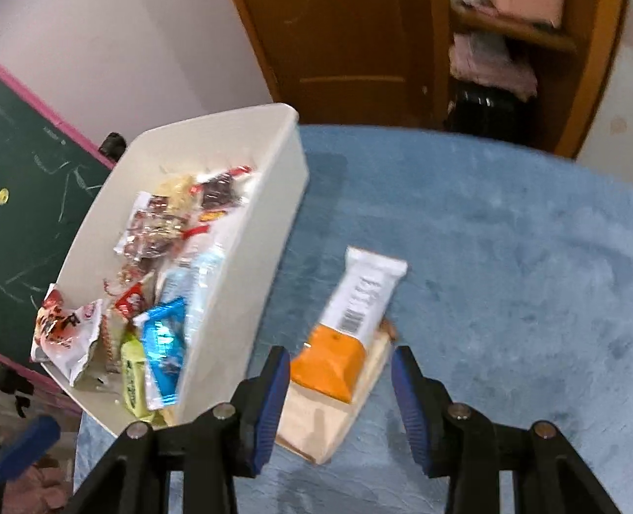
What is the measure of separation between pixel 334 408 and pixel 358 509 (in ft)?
0.276

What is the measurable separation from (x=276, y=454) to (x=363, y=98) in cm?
149.7

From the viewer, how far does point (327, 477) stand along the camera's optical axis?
17.6cm

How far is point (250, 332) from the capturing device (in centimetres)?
23.3

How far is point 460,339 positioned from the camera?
202mm

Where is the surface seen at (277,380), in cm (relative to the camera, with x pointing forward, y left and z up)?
(9.7, 1.4, -4.3)

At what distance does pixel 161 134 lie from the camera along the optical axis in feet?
1.060

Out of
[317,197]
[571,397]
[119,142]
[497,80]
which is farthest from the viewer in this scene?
[497,80]

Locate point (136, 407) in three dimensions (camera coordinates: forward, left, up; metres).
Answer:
(0.194, 0.153, -0.121)

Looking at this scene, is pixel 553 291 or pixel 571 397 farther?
pixel 553 291

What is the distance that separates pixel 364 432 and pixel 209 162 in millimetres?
343

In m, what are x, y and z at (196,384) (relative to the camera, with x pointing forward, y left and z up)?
(0.165, 0.076, -0.078)

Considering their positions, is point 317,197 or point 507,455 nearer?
point 507,455

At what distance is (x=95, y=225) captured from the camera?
0.290 meters

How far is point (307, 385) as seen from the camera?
6.94 inches

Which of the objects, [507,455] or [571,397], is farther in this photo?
[571,397]

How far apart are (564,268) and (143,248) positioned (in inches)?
16.55

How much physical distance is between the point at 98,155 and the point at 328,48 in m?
1.089

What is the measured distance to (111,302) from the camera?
21.1 centimetres

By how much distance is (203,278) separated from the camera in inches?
7.62

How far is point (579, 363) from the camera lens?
160 mm

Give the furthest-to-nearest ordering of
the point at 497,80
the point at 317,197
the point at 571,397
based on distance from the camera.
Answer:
1. the point at 497,80
2. the point at 317,197
3. the point at 571,397

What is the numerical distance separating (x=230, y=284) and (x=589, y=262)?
0.311m
